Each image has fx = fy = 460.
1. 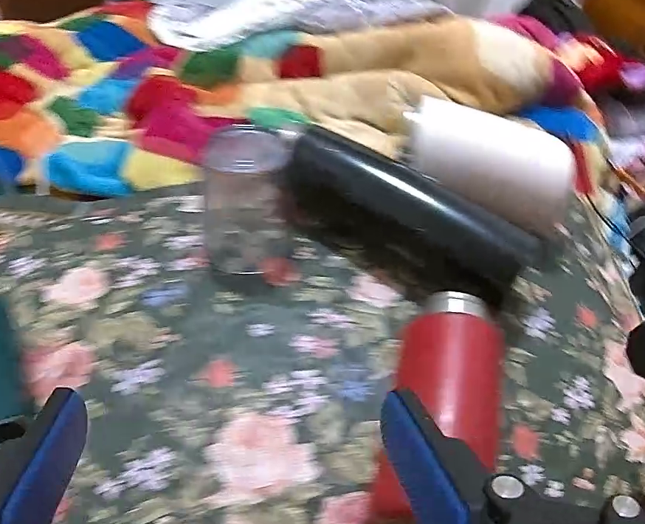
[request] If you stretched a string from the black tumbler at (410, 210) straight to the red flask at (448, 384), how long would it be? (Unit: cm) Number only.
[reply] 12.6
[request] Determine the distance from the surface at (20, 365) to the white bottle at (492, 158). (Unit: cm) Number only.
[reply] 34.7
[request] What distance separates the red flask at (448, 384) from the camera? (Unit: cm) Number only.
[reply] 20.3
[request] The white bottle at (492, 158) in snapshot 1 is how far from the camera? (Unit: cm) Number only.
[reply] 31.8
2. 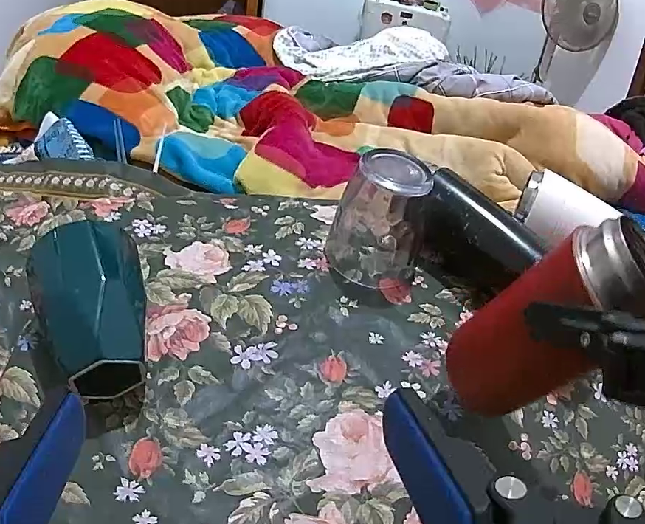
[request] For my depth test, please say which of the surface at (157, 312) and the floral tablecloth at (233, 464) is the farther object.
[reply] surface at (157, 312)
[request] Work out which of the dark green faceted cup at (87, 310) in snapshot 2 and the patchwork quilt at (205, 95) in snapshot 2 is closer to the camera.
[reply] dark green faceted cup
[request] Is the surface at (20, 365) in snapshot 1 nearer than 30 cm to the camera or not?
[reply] yes
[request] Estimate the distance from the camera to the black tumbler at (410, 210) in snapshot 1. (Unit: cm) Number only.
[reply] 29.2
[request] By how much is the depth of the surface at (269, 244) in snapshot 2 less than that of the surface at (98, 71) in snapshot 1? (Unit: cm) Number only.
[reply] 39.8
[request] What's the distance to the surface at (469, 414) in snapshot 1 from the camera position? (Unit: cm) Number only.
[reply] 19.3
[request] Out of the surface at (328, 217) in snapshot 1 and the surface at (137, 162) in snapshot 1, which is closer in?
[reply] surface at (328, 217) in snapshot 1
